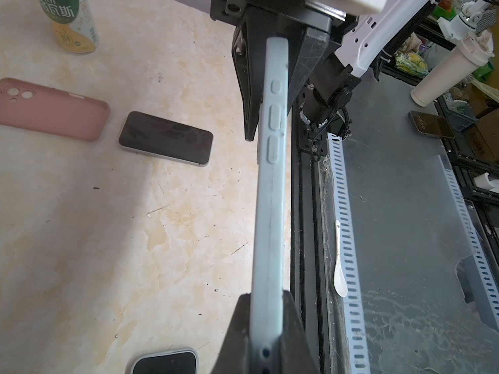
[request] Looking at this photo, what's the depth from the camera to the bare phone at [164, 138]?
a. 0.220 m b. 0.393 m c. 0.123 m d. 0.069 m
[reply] b. 0.393 m
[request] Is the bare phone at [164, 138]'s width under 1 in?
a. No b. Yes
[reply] a. No
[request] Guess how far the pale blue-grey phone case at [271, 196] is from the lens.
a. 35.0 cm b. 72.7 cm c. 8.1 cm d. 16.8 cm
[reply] c. 8.1 cm
